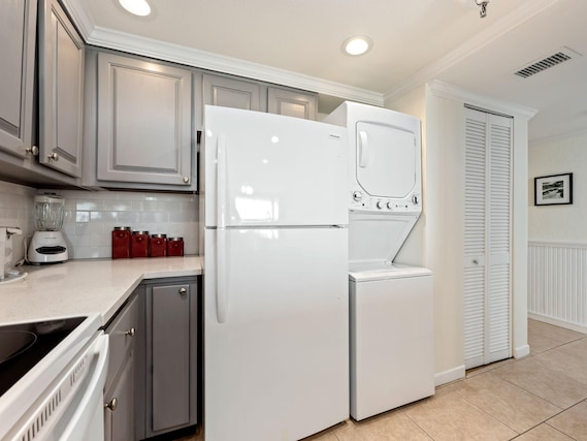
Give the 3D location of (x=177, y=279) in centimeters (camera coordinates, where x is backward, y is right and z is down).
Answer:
(-149, -61, 31)

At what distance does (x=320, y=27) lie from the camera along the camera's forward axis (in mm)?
1571

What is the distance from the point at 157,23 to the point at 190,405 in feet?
6.94

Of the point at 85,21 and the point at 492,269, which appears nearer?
the point at 85,21

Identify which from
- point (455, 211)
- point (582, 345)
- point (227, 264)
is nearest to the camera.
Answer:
point (227, 264)

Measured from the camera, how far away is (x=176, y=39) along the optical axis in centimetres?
173

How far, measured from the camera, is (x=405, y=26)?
1542 millimetres

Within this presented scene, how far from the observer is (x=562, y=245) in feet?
10.3

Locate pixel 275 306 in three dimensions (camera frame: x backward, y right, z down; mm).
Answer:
(-1433, -87, 444)

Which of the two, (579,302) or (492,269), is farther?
(579,302)

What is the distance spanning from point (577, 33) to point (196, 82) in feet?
7.29

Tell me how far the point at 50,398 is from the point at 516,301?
3090 mm

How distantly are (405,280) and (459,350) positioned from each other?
92 centimetres

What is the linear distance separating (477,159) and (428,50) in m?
1.00

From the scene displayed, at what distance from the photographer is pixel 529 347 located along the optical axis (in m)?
2.59

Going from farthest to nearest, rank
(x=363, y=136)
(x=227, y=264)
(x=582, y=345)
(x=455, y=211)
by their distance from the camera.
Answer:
1. (x=582, y=345)
2. (x=455, y=211)
3. (x=363, y=136)
4. (x=227, y=264)

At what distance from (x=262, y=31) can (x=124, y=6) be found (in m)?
0.71

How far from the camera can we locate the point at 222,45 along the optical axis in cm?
177

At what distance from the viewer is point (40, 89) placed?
1227 mm

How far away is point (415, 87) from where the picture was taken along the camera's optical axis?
2.07 meters

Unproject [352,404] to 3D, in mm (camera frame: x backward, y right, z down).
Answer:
(-1661, 361, 1115)

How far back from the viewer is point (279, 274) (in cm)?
144

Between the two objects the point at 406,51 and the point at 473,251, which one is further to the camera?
the point at 473,251
